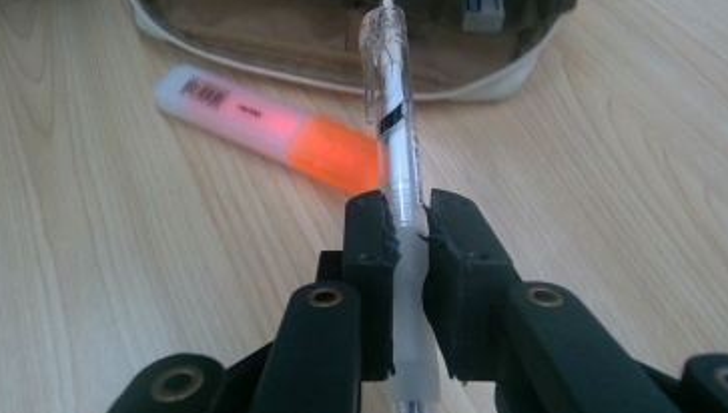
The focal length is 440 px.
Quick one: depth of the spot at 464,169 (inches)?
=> About 7.2 in from the camera.
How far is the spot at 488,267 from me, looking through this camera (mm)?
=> Looks like 73 mm.
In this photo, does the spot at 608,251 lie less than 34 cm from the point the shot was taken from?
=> yes
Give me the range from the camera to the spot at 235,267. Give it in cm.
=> Its depth is about 17.3 cm.
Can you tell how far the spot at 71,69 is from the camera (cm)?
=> 23.1 cm.
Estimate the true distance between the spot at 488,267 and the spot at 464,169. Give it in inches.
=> Just about 4.5 in.
